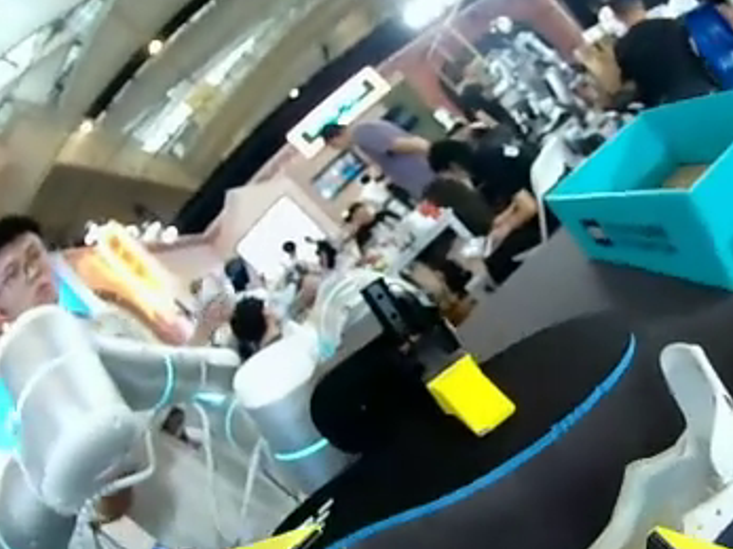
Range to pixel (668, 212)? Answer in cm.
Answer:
In camera coordinates, pixel (668, 212) has a depth of 41.4 centimeters.
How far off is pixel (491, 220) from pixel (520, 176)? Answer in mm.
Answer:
The segment joining pixel (520, 176) and pixel (491, 220) has a length of 778 millimeters.
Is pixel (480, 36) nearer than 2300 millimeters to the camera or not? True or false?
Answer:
false
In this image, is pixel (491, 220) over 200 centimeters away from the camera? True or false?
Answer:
true
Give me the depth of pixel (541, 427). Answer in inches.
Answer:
In this image, the depth of pixel (541, 427) is roughly 6.4 inches.
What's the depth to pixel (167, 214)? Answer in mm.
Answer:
From the lens, pixel (167, 214) is about 6519 millimeters away.
